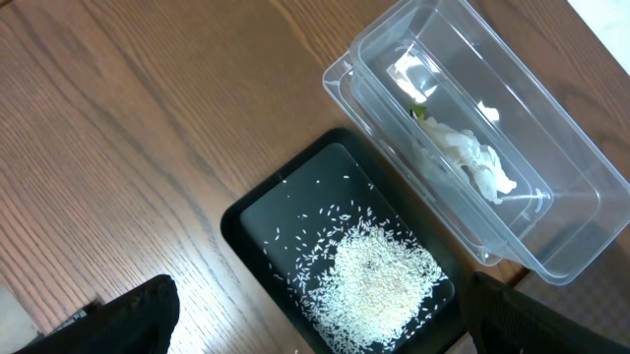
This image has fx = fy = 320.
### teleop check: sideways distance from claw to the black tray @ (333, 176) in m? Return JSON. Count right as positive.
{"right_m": 0.019}

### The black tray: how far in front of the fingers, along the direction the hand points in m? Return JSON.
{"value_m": 0.289}

